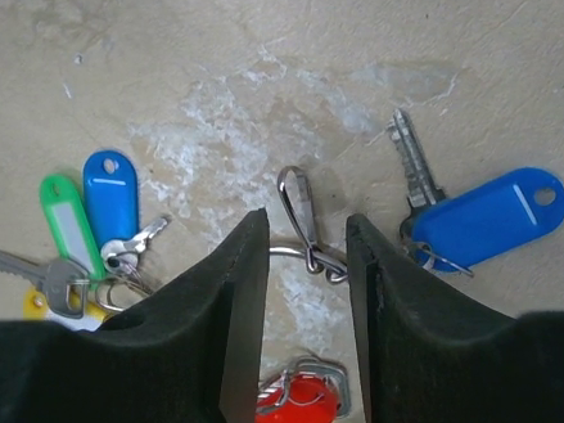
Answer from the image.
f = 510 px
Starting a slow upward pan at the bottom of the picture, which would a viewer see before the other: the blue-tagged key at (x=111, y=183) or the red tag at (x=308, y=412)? The red tag
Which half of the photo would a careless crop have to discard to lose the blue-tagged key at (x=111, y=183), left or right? Left
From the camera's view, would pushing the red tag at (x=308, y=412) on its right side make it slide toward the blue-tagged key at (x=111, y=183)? Yes
